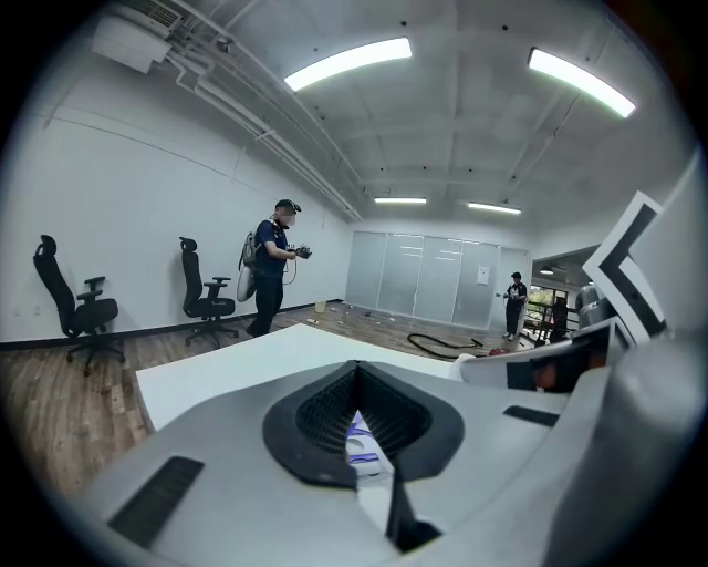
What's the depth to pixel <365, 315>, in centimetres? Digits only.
379
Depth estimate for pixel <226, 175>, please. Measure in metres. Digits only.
1.67
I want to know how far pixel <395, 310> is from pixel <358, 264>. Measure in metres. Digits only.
1.67
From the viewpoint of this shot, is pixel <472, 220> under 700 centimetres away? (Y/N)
Y
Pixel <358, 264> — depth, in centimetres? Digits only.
480
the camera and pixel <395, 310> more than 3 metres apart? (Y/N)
Y
